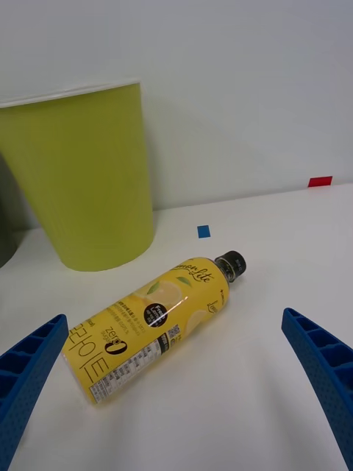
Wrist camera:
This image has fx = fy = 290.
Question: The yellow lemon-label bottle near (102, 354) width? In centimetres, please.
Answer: About 6.0 cm

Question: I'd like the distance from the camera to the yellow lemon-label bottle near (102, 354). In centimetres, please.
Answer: About 22.4 cm

